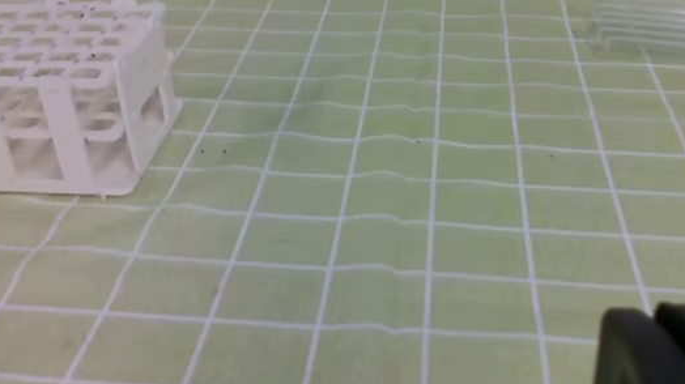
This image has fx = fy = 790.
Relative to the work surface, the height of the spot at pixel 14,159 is 2.3 centimeters.
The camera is 23.6 centimeters above the work surface.
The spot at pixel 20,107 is 5.4 centimeters above the work surface.
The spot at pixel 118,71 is 6.5 centimeters above the work surface.
